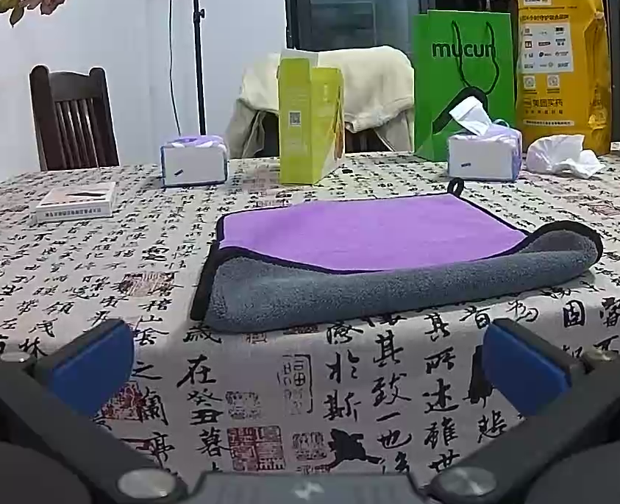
camera to the spot at 26,112 distance pls
Give it in m.
=> 1.102
How far off is the spot at 233,352 from the spot at 346,310 (m)?
=> 0.077
Which sits in front relative to the camera, the spot at 45,53 or the spot at 346,310?
=> spot at 346,310
